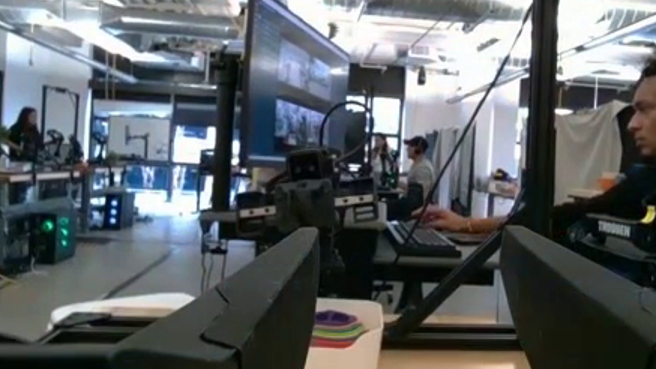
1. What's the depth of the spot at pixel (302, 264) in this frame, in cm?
It's 8.9 cm away.
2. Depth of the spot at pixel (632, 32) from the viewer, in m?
4.422 m or so.
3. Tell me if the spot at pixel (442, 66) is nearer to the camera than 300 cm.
No.
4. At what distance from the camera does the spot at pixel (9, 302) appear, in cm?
Around 351.6 cm.
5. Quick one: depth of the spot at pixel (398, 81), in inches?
Approximately 223.2 in.
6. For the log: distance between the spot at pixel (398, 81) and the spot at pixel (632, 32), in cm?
About 247.0 cm.
